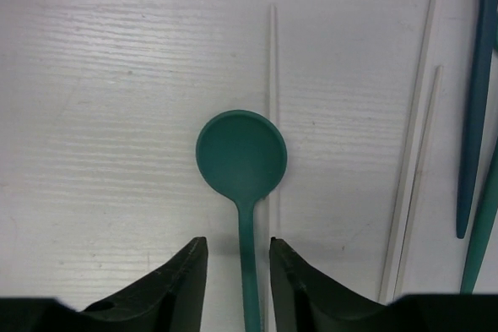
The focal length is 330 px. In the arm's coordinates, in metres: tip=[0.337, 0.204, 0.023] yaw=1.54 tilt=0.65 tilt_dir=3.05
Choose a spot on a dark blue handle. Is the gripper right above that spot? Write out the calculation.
Dark blue handle: pixel (474, 124)
Spot straight below the gripper: (235, 234)
Gap right in the image ≈ 0.116 m
Gap up in the image ≈ 0.052 m
Image right, in the arm's axes = (cos(yaw), sin(yaw)) = (cos(1.54), sin(1.54)) = (0.031, 1.000)
Image up, in the arm's axes = (-sin(yaw), cos(yaw)) = (-1.000, 0.031)
Move = gap right · image right + gap up · image up = 0.116 · (0.031, 1.000) + 0.052 · (-1.000, 0.031) = (-0.048, 0.118) m
Target = tip + move = (0.337, 0.204) + (-0.048, 0.118) = (0.289, 0.322) m
Length of the move = √((-0.048)² + 0.118²) = 0.127 m
Lined up (within 0.02 m)? 0.127 ≥ 0.02, so no
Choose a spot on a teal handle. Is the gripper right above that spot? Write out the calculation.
Teal handle: pixel (489, 217)
Spot straight below the gripper: (235, 234)
Gap right in the image ≈ 0.132 m
Gap up in the image ≈ 0.004 m
Image right, in the arm's axes = (cos(yaw), sin(yaw)) = (cos(1.54), sin(1.54)) = (0.031, 1.000)
Image up, in the arm's axes = (-sin(yaw), cos(yaw)) = (-1.000, 0.031)
Move = gap right · image right + gap up · image up = 0.132 · (0.031, 1.000) + 0.004 · (-1.000, 0.031) = (0.000, 0.132) m
Target = tip + move = (0.337, 0.204) + (0.000, 0.132) = (0.337, 0.336) m
Length of the move = √(0.000² + 0.132²) = 0.132 m
Lined up (within 0.02 m)? 0.132 ≥ 0.02, so no
